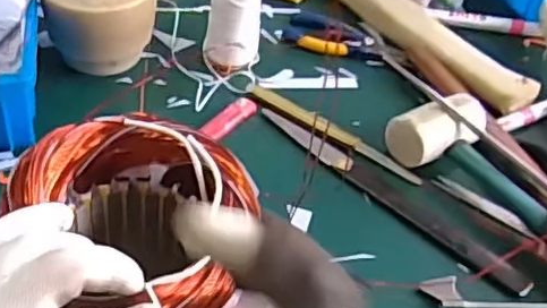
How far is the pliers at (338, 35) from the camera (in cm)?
72.1
